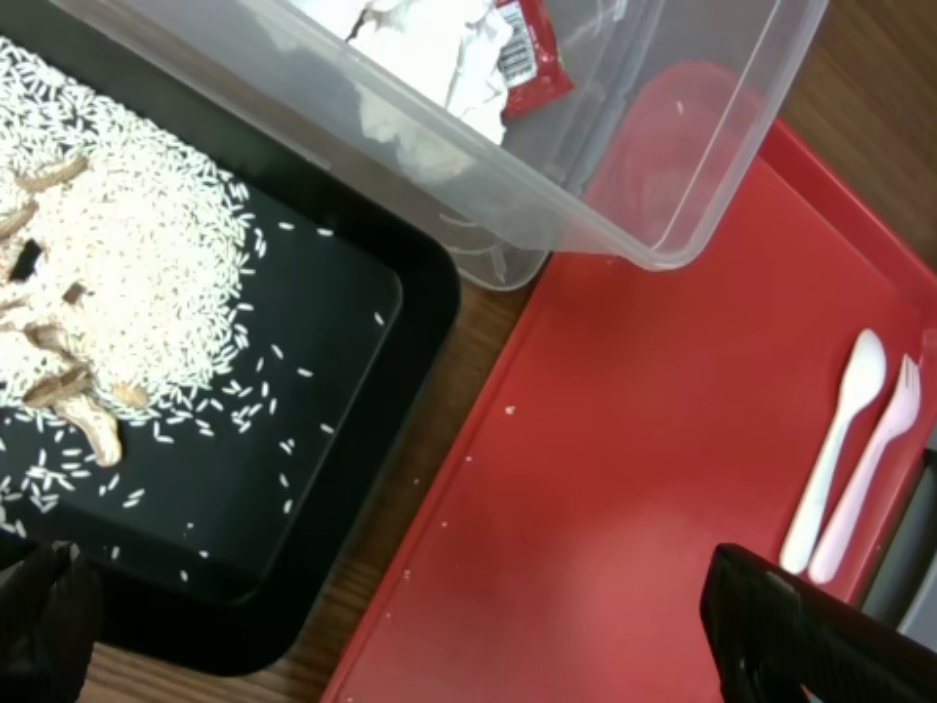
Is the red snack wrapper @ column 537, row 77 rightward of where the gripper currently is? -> yep
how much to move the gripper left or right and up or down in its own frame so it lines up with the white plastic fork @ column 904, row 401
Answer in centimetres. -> 32.1 centimetres right and 13.1 centimetres down
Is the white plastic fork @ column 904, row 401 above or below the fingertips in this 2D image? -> above
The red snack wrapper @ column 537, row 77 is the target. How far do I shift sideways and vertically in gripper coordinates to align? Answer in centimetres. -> 6.2 centimetres right and 5.9 centimetres up
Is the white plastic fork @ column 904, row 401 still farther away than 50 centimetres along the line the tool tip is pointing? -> nope
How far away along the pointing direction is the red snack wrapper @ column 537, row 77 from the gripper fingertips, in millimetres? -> 242 millimetres
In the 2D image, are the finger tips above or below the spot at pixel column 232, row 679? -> above
